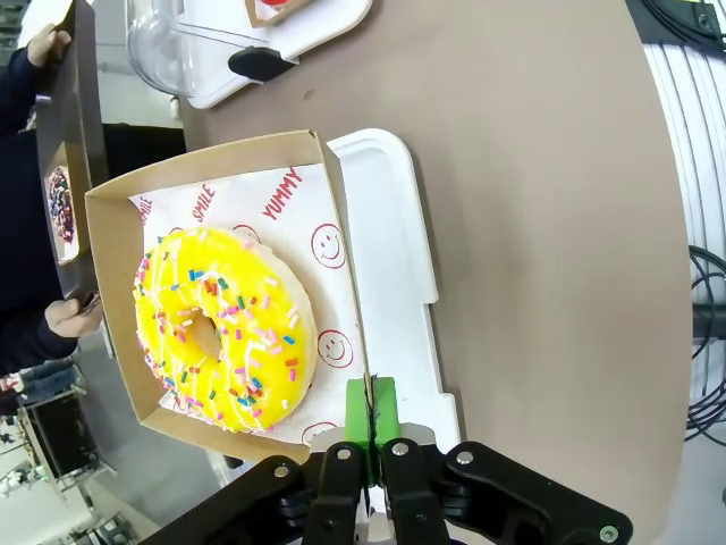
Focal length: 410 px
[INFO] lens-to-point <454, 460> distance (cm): 9.7
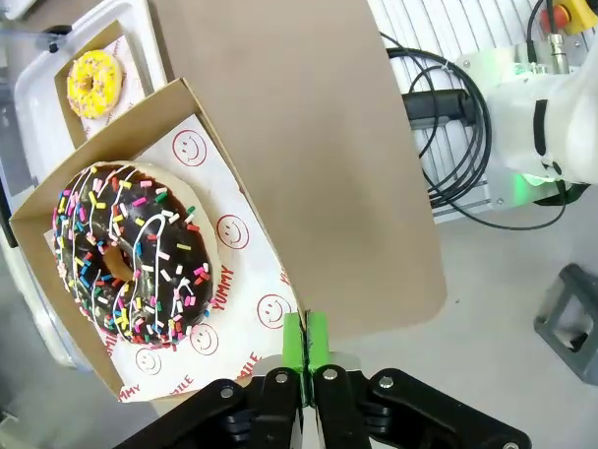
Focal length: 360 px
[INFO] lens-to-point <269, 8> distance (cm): 35.4
